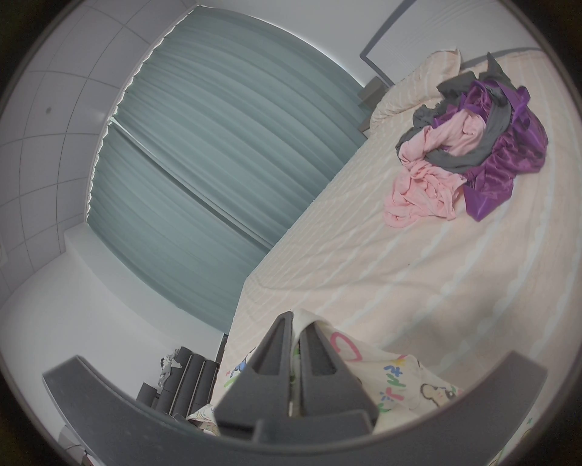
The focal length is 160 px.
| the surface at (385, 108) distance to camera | 69.7 centimetres |
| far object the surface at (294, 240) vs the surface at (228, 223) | The surface at (228, 223) |
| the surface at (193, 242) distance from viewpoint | 148.9 centimetres |
